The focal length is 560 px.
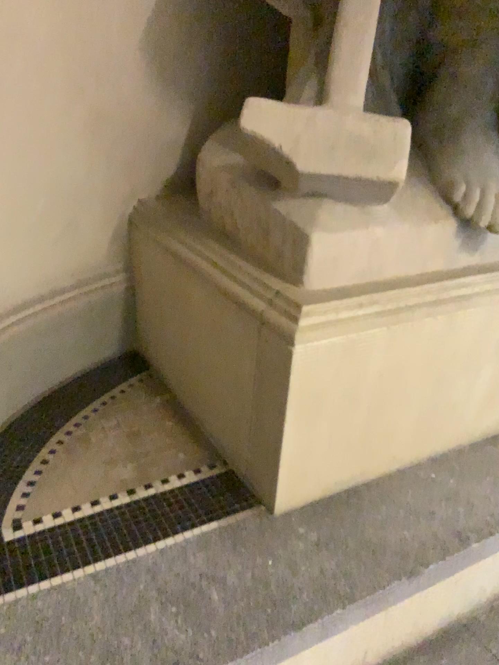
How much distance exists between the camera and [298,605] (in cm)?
107

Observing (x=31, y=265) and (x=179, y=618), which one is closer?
(x=179, y=618)

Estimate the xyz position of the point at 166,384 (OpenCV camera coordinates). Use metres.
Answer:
(-0.26, 0.17, 1.76)

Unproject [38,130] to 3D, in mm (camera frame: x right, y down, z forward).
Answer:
(-558, -530, 1475)

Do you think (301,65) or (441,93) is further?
(301,65)

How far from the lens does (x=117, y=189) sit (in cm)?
176

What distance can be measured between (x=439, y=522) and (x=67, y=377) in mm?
1153

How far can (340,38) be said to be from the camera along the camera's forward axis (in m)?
1.18

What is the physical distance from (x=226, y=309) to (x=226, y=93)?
100 centimetres

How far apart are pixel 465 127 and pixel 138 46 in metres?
0.97

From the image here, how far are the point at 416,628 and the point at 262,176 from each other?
1.25 meters

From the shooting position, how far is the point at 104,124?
1.65 m

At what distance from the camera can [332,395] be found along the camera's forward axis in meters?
1.22

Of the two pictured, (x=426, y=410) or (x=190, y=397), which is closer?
(x=426, y=410)

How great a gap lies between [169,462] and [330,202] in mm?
760

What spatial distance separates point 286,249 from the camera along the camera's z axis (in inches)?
47.7

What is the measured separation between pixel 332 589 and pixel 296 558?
0.33 ft

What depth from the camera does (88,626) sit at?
3.30 feet

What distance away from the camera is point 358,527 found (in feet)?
4.16

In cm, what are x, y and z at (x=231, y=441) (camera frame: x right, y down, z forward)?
(-5, 28, 141)

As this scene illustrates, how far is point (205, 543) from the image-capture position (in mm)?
1196

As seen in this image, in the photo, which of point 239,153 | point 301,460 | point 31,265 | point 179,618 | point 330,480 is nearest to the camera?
point 179,618

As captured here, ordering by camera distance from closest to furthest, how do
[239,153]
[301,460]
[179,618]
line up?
[179,618] < [301,460] < [239,153]
